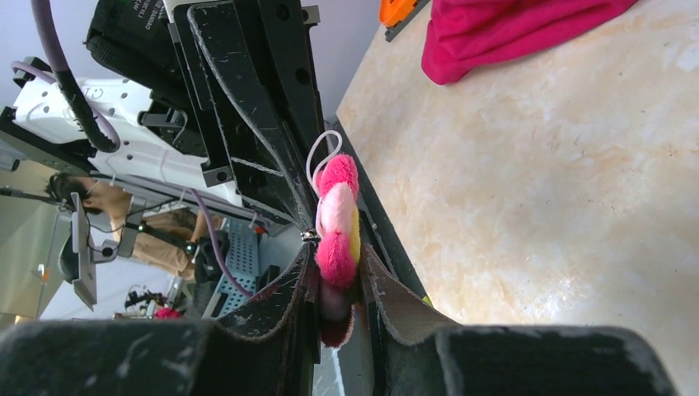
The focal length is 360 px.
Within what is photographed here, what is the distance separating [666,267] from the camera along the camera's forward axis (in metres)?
0.183

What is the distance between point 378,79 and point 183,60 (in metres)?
0.452

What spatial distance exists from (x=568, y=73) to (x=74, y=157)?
1.747ft

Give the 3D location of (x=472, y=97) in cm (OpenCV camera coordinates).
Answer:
(12.6, -10.5, 36.5)

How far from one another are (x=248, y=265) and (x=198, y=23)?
2.395ft

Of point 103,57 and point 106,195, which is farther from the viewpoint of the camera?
point 106,195

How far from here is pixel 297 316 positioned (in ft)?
0.247

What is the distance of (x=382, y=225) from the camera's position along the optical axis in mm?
459

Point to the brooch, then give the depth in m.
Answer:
[336, 223], 0.110 m

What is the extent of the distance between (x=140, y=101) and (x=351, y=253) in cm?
31.3

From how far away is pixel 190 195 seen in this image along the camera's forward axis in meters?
0.814

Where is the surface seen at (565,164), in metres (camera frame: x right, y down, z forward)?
(0.153, -0.025, 0.251)

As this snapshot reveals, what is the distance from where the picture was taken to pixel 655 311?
0.595 feet

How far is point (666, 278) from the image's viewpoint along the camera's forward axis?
182mm

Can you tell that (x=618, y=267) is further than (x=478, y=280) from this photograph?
No

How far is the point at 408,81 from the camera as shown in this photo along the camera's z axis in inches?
19.67

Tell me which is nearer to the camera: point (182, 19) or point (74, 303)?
point (182, 19)

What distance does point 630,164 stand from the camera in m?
0.213
